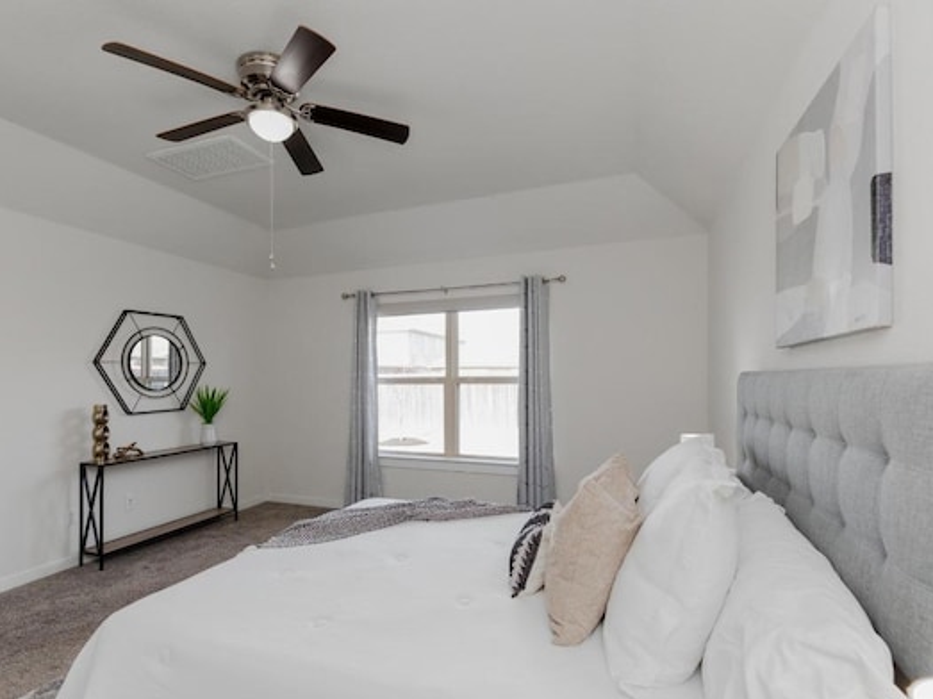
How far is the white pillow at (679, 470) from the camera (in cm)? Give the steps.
Opposite edges: (638, 503), (725, 455)
Real span ≈ 32.7 cm
Apparent span = √((725 − 638)² + (503 − 455)²) = 99 px
Focal length ≈ 510 px
Distance from the camera = focal length × real span ÷ apparent span = 510 × 32.7 ÷ 99 = 168.5 cm
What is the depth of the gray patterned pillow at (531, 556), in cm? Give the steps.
Opposite edges: (537, 509), (516, 597)
Real span ≈ 29.1 cm
Apparent span = √((537 − 516)² + (597 − 509)²) = 90 px
Distance from the camera = focal length × real span ÷ apparent span = 510 × 29.1 ÷ 90 = 164.9 cm
